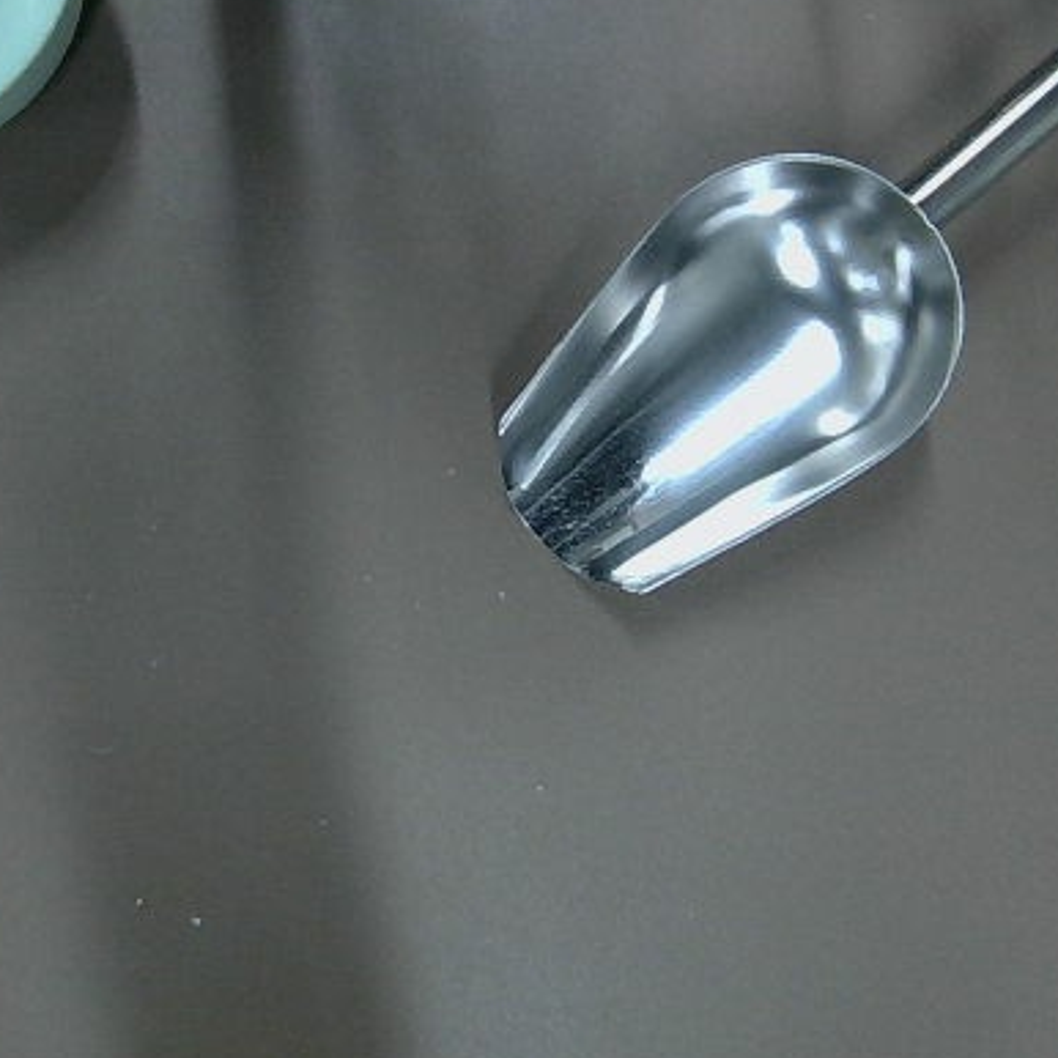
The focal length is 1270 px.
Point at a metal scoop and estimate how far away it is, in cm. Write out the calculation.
Location: (744, 387)
Edge pixels: (754, 160), (955, 362)
Size in the image = sqrt((955 - 754)**2 + (362 - 160)**2) = 285 px
Physical size ~ 8.3 cm
Distance from the camera = focal length * physical size / size in the image = 1270 * 8.3 / 285 = 37.0 cm
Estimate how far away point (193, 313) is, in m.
0.417
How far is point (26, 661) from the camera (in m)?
0.412
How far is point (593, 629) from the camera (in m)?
0.407
